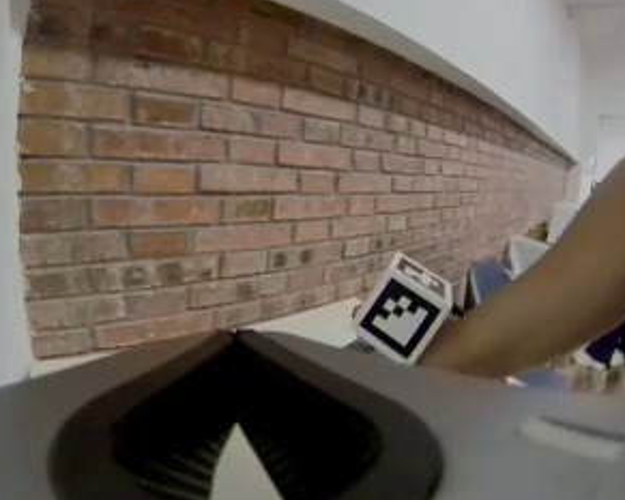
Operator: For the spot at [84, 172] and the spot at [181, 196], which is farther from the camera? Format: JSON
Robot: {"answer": "spot at [181, 196]"}
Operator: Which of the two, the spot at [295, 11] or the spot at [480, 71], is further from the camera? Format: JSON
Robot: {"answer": "spot at [480, 71]"}
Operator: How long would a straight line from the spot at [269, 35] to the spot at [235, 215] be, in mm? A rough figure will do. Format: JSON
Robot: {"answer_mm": 372}
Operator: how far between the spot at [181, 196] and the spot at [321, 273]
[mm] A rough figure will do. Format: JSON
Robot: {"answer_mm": 436}
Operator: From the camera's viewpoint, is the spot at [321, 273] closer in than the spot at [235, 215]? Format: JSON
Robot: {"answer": false}
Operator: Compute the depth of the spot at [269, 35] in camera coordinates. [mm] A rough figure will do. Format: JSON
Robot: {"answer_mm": 547}
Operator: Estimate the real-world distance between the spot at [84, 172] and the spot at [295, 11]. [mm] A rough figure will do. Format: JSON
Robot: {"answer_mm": 535}
